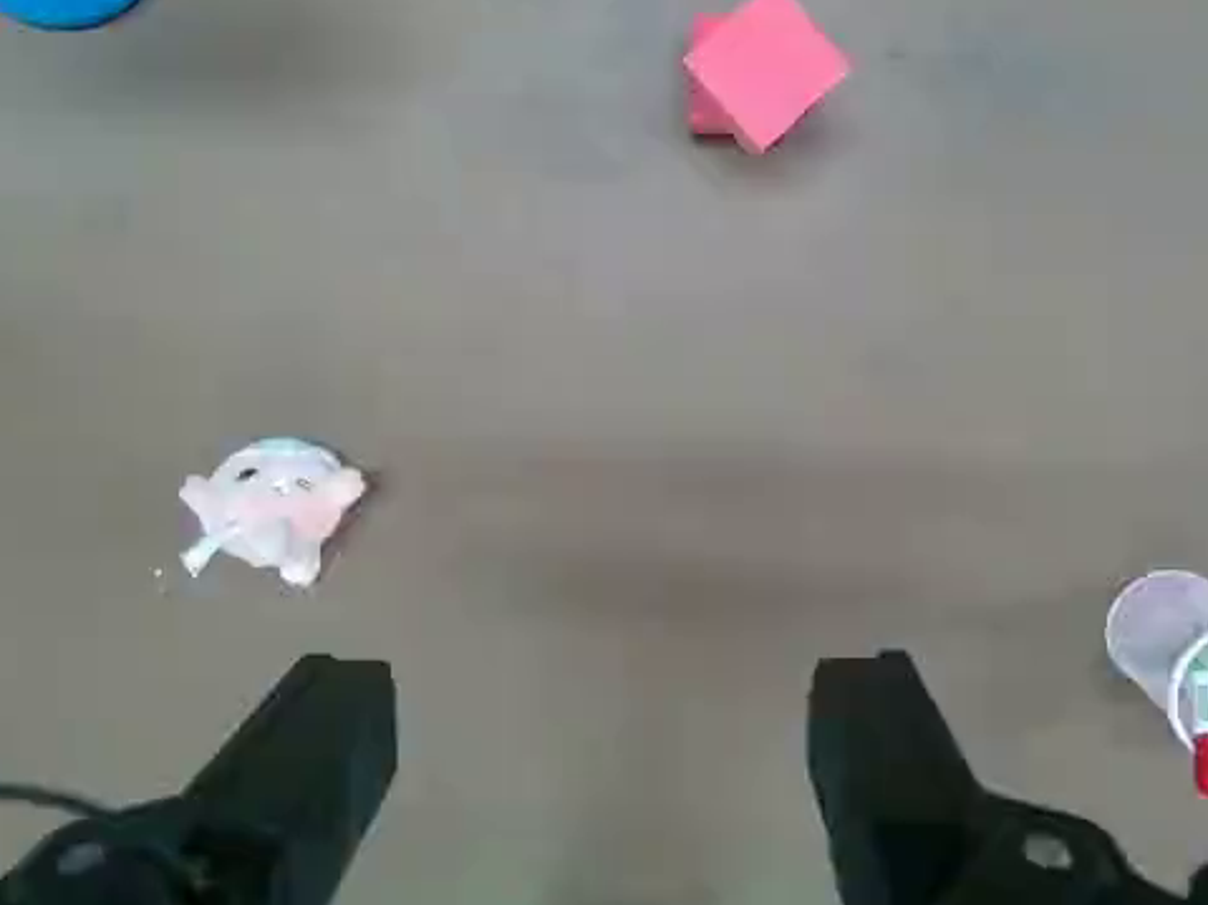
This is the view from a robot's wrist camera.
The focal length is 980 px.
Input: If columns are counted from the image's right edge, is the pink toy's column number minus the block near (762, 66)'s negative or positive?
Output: positive
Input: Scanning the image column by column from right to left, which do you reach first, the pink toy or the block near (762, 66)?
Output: the block
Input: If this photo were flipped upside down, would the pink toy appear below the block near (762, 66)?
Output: no
